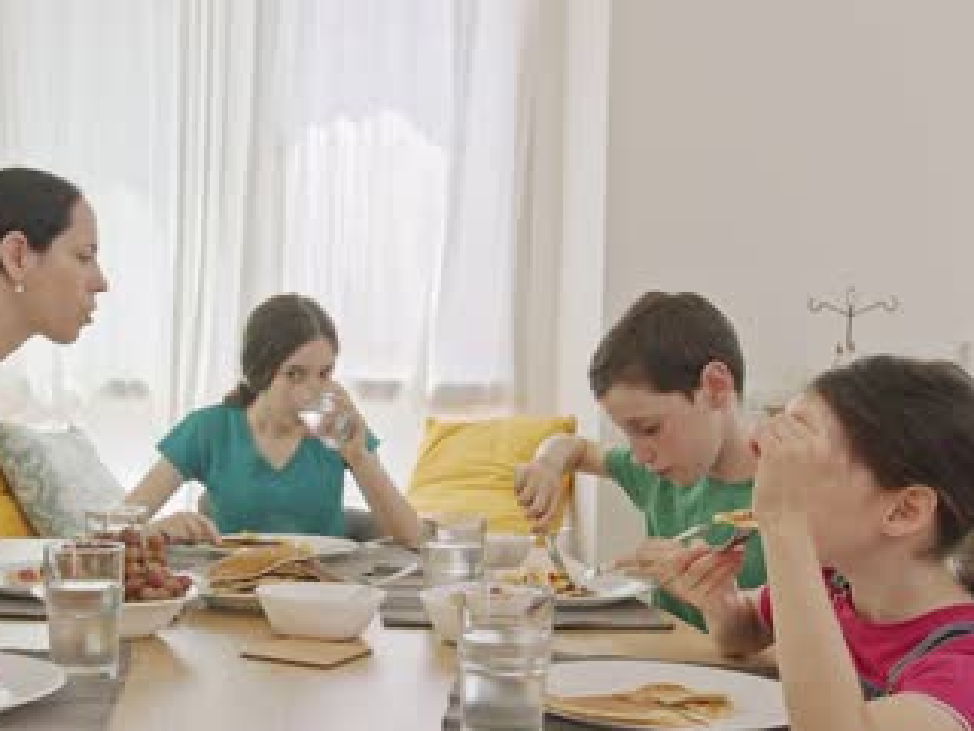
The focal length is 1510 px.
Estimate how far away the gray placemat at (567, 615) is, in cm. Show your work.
Edge pixels: (381, 609), (663, 613)
Physical size ≈ 35.5 cm
Size in the image = √((663 - 381)² + (613 - 609)²) = 282 px
Distance = focal length × physical size / size in the image = 1510 × 35.5 / 282 = 190.1 cm
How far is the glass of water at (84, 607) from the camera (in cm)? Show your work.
Edge pixels: (83, 540), (83, 673)
Physical size ≈ 13.3 cm
Size in the image = 673 - 540 = 133 px
Distance = focal length × physical size / size in the image = 1510 × 13.3 / 133 = 151.0 cm
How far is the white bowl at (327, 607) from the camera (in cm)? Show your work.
Edge pixels: (255, 594), (384, 596)
Physical size ≈ 14.8 cm
Size in the image = √((384 - 255)² + (596 - 594)²) = 129 px
Distance = focal length × physical size / size in the image = 1510 × 14.8 / 129 = 173.2 cm
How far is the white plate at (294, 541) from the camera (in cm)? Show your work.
Edge pixels: (176, 542), (356, 551)
Physical size ≈ 30.4 cm
Size in the image = √((356 - 176)² + (551 - 542)²) = 180 px
Distance = focal length × physical size / size in the image = 1510 × 30.4 / 180 = 255.0 cm
